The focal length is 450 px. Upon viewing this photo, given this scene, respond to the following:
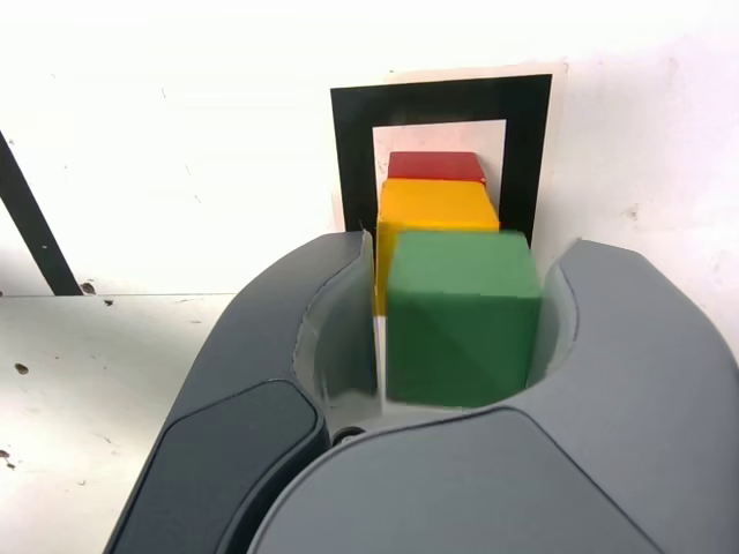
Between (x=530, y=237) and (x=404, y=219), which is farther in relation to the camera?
(x=530, y=237)

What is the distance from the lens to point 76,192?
24.1 centimetres

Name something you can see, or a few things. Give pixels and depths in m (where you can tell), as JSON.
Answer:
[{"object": "green cube", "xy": [463, 317]}, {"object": "yellow cube", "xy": [439, 204], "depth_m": 0.163}]

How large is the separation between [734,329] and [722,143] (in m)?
0.114

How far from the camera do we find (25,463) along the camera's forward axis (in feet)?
1.249

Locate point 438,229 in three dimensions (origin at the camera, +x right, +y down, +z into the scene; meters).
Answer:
(0.024, -0.016, 0.152)

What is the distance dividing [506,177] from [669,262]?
0.102 metres

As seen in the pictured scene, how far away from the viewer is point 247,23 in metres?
0.192

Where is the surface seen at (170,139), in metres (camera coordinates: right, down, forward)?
(-0.097, -0.069, 0.222)

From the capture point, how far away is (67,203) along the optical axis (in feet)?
0.806

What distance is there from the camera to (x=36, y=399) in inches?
13.21

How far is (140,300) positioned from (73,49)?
0.459 ft

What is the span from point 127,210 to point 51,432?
0.229m

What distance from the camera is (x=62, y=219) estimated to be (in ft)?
0.824

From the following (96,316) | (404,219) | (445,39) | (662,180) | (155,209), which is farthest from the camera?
(96,316)

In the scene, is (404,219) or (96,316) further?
(96,316)

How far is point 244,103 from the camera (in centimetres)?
21.0

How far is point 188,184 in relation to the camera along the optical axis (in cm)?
23.4
